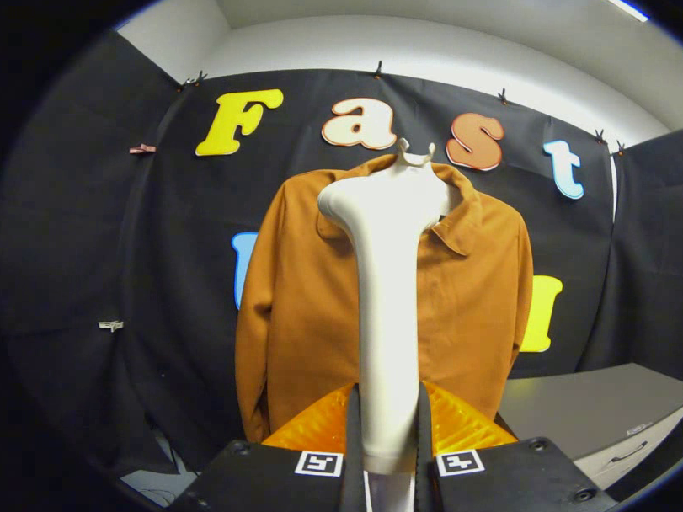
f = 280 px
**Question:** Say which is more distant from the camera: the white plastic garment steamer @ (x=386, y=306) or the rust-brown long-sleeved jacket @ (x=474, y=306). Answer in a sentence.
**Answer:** Of the white plastic garment steamer @ (x=386, y=306) and the rust-brown long-sleeved jacket @ (x=474, y=306), the more distant from the viewpoint is the rust-brown long-sleeved jacket.

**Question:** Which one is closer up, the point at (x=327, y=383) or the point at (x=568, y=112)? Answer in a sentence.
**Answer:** Out of the point at (x=327, y=383) and the point at (x=568, y=112), closest to the camera is the point at (x=327, y=383).

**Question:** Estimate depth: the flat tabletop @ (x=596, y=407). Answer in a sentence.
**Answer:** The flat tabletop @ (x=596, y=407) lies at roughly 24.8 cm from the camera.

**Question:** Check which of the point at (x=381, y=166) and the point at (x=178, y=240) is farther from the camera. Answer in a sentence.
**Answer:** Looking at the point at (x=381, y=166) and the point at (x=178, y=240), the one further back is the point at (x=178, y=240).

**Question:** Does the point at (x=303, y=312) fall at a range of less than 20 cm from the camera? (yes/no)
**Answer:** no

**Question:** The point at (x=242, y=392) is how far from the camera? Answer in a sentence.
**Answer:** The picture puts the point at (x=242, y=392) at a depth of 35.7 cm.

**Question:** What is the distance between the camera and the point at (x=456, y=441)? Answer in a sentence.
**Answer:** From where the picture was taken, the point at (x=456, y=441) is about 6.9 cm away.

